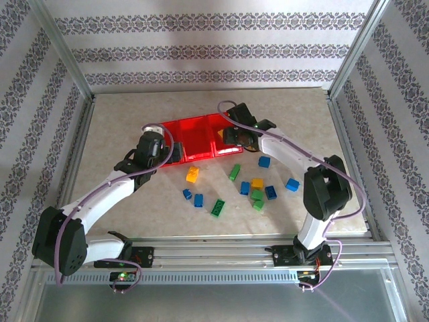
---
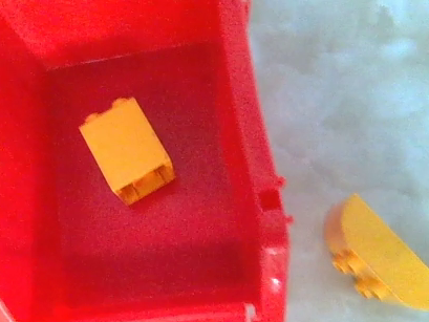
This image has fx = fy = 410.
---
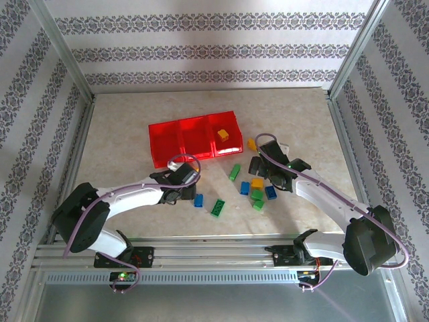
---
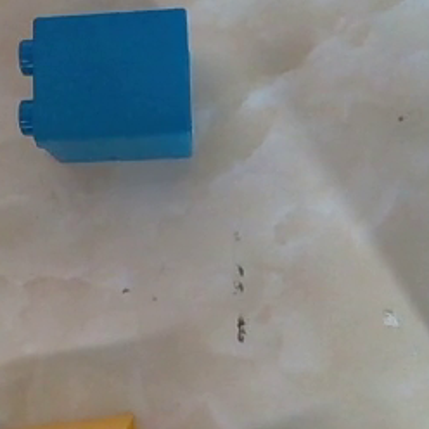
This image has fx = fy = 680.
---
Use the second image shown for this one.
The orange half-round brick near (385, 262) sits 182 mm from the camera.
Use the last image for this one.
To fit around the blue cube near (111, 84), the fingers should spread 39 mm.
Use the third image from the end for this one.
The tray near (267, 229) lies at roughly 144 mm from the camera.
